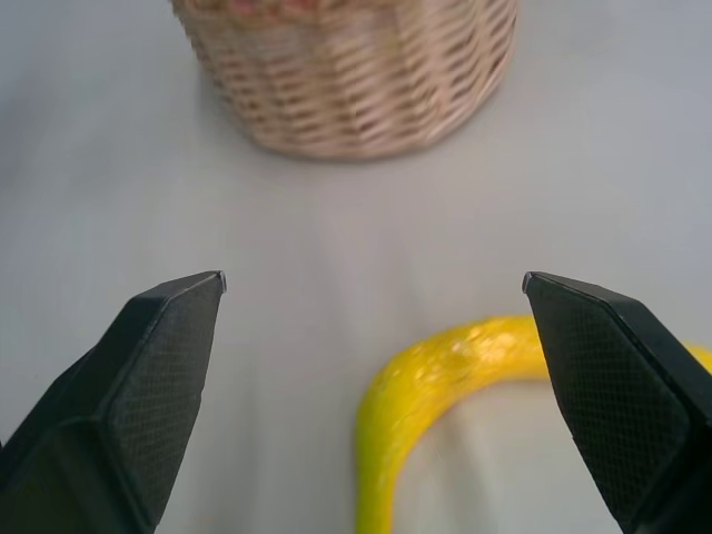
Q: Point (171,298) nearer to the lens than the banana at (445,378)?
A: yes
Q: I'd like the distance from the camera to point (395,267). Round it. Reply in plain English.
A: Somewhere near 20 cm.
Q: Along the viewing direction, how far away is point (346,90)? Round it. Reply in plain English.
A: The camera is 21 cm from point (346,90).
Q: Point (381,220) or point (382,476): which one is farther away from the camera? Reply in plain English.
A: That would be point (381,220).
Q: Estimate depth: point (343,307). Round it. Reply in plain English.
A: That's 19 cm.
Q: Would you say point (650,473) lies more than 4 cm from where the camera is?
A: yes
